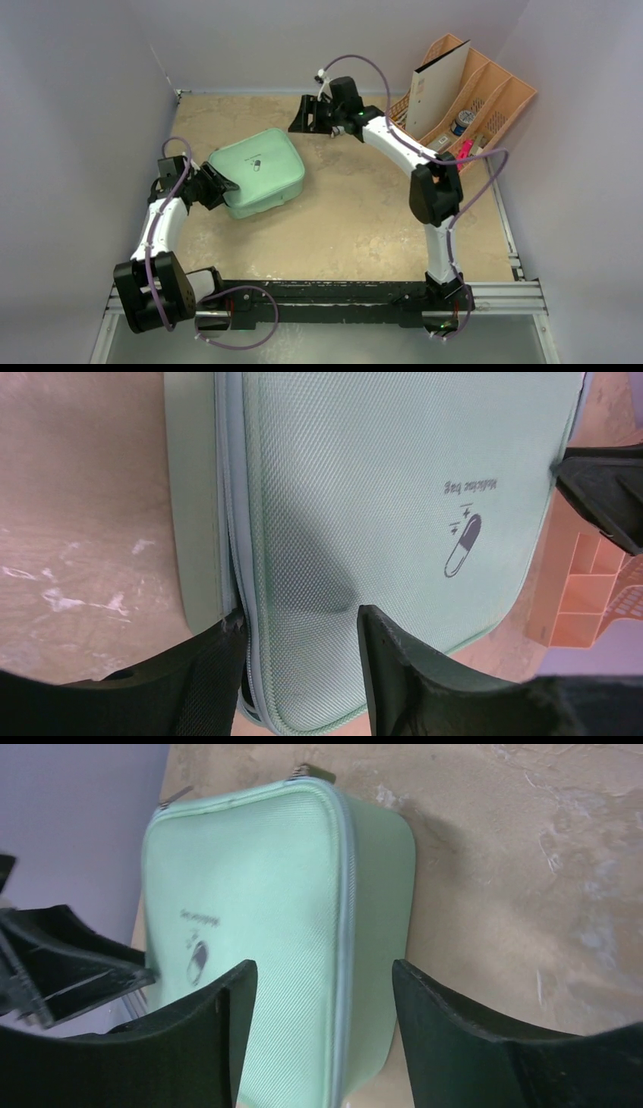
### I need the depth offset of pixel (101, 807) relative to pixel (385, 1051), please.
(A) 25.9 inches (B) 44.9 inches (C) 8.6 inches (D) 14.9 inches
C

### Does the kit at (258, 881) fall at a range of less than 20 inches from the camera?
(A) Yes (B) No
A

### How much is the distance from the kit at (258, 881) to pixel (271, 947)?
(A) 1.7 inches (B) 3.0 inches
A

